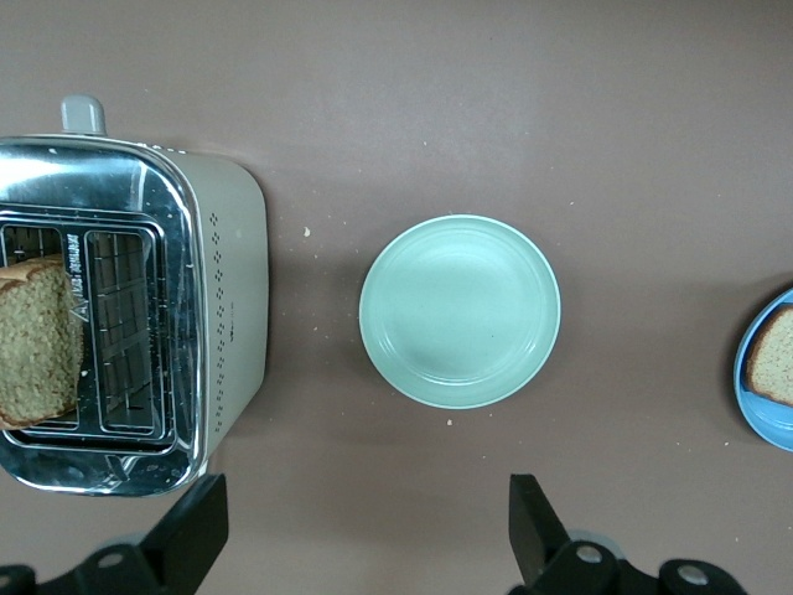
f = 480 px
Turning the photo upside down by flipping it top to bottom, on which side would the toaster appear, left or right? left
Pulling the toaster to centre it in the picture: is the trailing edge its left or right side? left
